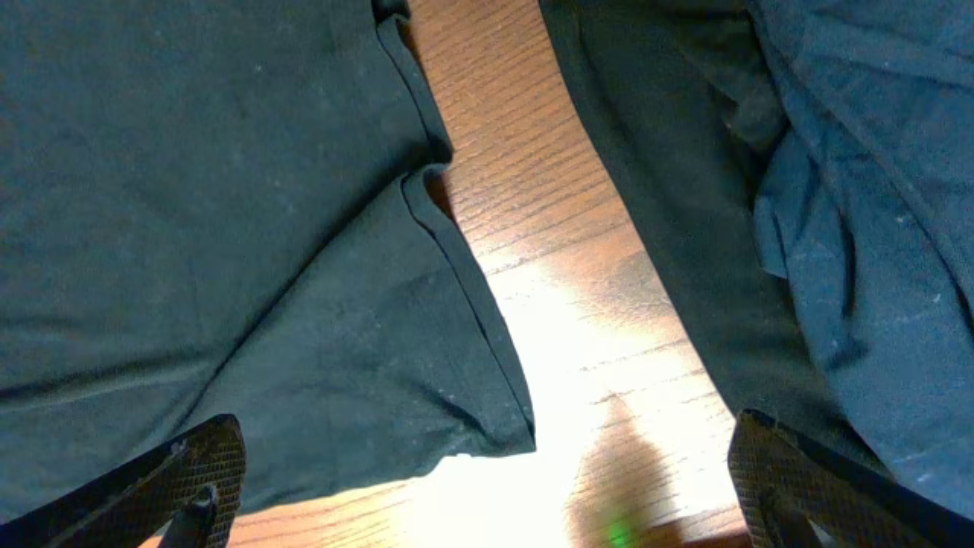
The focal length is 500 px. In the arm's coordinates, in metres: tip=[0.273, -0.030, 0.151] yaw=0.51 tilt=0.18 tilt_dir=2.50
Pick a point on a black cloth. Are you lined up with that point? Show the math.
Black cloth: at (241, 279)
Where the gripper would land: (507, 255)
Offset right in the image ≈ -0.146 m
Offset up in the image ≈ -0.018 m
Image right, in the arm's axes = (cos(yaw), sin(yaw)) = (cos(0.51), sin(0.51)) = (0.873, 0.488)
Image up, in the arm's axes = (-sin(yaw), cos(yaw)) = (-0.488, 0.873)
Move = offset right × image right + offset up × image up = -0.146 × (0.873, 0.488) + (-0.018) × (-0.488, 0.873) = (-0.119, -0.087) m
New position = tip + move = (0.273, -0.030) + (-0.119, -0.087) = (0.154, -0.117) m
Length of the move = √((-0.119)² + (-0.087)²) = 0.147 m
Lined up (within 0.02 m)? 0.147 ≥ 0.02, so no
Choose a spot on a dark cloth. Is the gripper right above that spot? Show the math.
Dark cloth: at (863, 212)
Where the gripper would land: (507, 255)
Offset right in the image ≈ 0.136 m
Offset up in the image ≈ 0.033 m
Image right, in the arm's axes = (cos(yaw), sin(yaw)) = (cos(0.51), sin(0.51)) = (0.873, 0.488)
Image up, in the arm's axes = (-sin(yaw), cos(yaw)) = (-0.488, 0.873)
Move = offset right × image right + offset up × image up = 0.136 × (0.873, 0.488) + 0.033 × (-0.488, 0.873) = (0.103, 0.095) m
New position = tip + move = (0.273, -0.030) + (0.103, 0.095) = (0.376, 0.065) m
Length of the move = √(0.103² + 0.095²) = 0.140 m
Lined up (within 0.02 m)? 0.140 ≥ 0.02, so no
